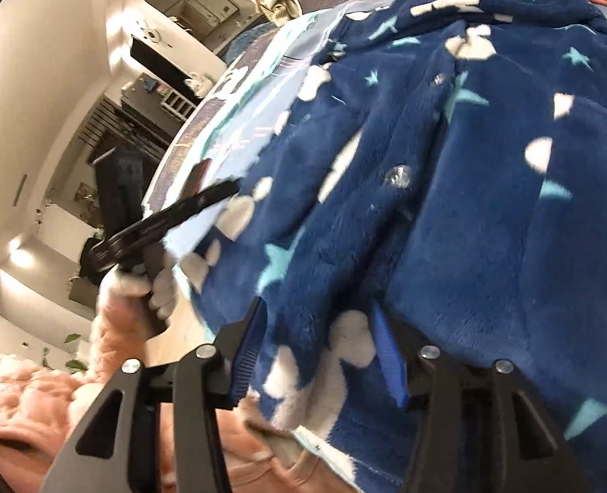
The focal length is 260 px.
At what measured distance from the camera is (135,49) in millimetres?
2341

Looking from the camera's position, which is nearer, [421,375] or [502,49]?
[421,375]

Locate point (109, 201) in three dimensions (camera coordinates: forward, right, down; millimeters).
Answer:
(201, -190, -41)

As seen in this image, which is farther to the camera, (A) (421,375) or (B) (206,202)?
(B) (206,202)

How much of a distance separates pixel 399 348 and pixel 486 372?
33 mm

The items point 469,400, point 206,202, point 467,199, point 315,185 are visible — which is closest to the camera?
point 469,400

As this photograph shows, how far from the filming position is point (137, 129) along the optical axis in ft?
12.166

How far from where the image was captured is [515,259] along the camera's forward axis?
3.50 inches

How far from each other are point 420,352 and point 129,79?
5.168 m

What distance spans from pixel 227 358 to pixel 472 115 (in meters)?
0.179

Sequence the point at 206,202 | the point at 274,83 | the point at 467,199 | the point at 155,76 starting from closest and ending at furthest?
the point at 467,199
the point at 206,202
the point at 274,83
the point at 155,76

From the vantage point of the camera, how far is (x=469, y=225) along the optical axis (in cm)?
10.8

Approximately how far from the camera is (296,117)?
28.2 centimetres

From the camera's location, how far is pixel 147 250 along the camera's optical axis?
23.5 centimetres

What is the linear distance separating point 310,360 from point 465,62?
234 mm

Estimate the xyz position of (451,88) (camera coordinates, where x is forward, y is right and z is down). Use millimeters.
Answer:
(135, 101, -109)

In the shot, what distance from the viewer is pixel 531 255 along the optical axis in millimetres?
86

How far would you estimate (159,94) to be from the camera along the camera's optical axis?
3381 mm

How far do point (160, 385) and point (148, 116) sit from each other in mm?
4700

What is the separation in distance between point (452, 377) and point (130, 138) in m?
5.363

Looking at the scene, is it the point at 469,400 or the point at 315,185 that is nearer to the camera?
the point at 469,400

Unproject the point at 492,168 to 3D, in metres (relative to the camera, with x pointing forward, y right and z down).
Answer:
(0.106, 0.099, -0.040)

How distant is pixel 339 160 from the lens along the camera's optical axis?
184mm
